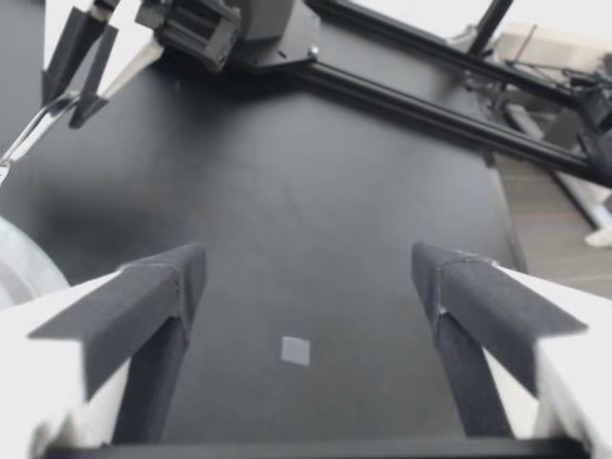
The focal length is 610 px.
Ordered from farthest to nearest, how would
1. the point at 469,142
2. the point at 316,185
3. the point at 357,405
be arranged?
the point at 469,142 > the point at 316,185 > the point at 357,405

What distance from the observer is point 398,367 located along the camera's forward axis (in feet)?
1.37

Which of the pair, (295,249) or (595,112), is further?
(595,112)

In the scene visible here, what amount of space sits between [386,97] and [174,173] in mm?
265

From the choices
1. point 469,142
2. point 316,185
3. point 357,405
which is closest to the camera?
point 357,405

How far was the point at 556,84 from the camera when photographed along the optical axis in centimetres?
81.6

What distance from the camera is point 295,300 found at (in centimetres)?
42.4

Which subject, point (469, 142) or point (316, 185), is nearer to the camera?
point (316, 185)

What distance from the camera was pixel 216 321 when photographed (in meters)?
0.39

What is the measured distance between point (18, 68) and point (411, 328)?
364 mm

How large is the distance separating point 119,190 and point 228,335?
134mm

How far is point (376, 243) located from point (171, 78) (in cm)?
23.4

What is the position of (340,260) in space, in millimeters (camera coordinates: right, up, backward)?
(12, -26, -467)

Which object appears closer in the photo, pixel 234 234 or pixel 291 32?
pixel 234 234

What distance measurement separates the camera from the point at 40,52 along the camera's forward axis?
0.50 m

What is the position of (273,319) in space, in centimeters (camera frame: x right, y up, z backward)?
(-3.4, -6.2, -40.7)

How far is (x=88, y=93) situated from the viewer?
33.8 centimetres

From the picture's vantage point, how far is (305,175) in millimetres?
520

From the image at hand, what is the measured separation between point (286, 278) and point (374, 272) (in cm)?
7.6

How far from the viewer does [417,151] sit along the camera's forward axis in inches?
24.05

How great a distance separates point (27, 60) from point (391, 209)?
32.2 cm

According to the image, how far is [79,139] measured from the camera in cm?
45.1

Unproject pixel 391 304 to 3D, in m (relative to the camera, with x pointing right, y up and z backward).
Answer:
(0.050, -0.059, -0.456)
